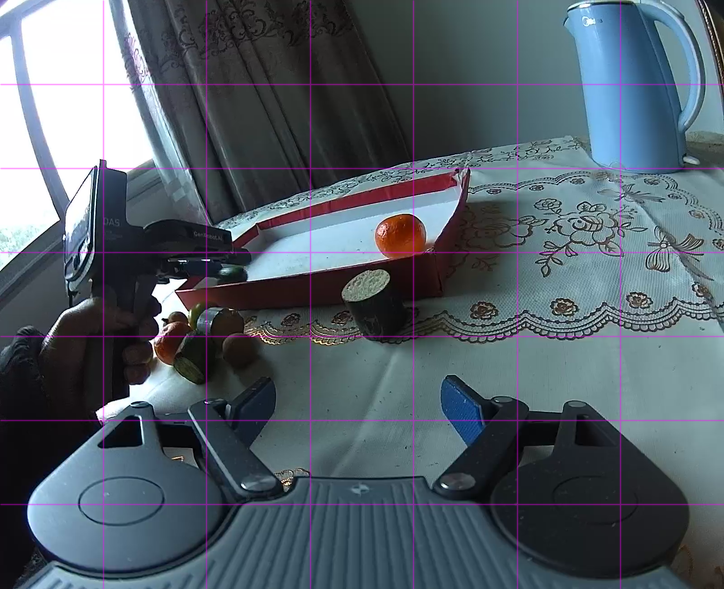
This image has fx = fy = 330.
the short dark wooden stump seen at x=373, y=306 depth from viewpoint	21 cm
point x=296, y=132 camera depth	100 cm
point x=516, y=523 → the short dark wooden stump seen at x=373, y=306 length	17 cm
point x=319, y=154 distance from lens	107 cm
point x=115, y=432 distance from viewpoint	7 cm
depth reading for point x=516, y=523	4 cm
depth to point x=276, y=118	94 cm
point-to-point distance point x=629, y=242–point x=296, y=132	104 cm
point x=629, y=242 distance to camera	20 cm
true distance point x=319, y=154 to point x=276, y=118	20 cm
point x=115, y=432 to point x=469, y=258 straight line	26 cm
